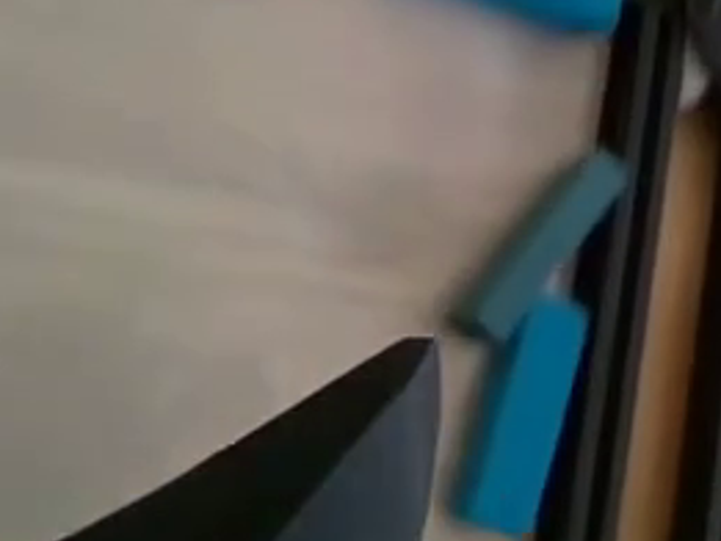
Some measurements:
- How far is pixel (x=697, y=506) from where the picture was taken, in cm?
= 31.0
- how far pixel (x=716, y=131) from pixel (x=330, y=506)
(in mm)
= 303
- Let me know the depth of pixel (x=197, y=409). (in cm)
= 28.2
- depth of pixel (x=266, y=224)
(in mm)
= 292
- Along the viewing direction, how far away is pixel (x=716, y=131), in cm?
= 32.9
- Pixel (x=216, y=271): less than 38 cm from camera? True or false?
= true
